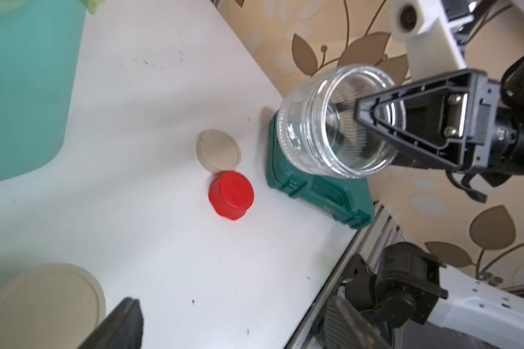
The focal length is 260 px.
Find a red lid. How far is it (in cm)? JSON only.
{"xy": [231, 191], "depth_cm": 40.1}
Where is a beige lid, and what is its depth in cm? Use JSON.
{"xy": [46, 312], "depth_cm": 19.7}
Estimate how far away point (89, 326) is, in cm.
20.5
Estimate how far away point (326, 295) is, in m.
0.429
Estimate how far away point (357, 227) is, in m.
0.542
